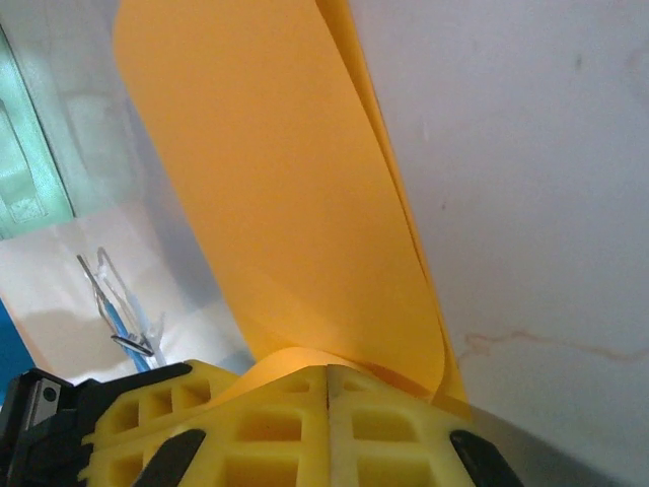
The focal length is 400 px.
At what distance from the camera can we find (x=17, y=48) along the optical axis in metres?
0.36

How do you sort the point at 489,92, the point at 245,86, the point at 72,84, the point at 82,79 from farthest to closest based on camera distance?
the point at 72,84 → the point at 82,79 → the point at 245,86 → the point at 489,92

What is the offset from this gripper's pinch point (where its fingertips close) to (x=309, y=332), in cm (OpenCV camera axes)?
(-0.5, -0.8, 2.0)

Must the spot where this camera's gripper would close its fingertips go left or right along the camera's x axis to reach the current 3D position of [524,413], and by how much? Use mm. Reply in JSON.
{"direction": "right", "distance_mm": 32}

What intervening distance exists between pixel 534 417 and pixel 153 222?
7.85 inches

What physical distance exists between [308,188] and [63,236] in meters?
0.70

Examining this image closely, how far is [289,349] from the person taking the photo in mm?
127

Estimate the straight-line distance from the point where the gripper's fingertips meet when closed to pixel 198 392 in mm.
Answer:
76

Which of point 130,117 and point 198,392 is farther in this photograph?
point 130,117

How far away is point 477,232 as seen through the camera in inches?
2.31

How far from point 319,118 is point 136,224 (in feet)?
0.68

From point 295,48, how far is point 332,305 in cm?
5.8

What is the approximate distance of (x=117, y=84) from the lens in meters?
0.17

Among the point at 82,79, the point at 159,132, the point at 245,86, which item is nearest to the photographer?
the point at 245,86

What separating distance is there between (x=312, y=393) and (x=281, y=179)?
0.05m

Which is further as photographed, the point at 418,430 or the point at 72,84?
the point at 72,84

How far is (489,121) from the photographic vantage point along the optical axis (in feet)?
0.17

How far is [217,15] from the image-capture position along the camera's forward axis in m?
0.09

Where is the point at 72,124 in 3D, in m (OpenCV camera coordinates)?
(-0.186, -0.089, 0.293)

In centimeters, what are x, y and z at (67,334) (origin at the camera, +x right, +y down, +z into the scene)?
(-42.1, 15.0, 65.1)

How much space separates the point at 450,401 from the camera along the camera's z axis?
0.08 metres

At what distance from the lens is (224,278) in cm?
15.2

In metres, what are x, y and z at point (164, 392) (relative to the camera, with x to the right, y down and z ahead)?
(-0.058, 0.055, 0.146)

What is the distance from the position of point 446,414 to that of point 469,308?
0.75 inches

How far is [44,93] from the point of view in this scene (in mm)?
347

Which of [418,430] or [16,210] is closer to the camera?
[418,430]

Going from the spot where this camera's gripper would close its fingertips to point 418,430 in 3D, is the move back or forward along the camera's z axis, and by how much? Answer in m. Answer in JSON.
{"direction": "back", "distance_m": 0.029}
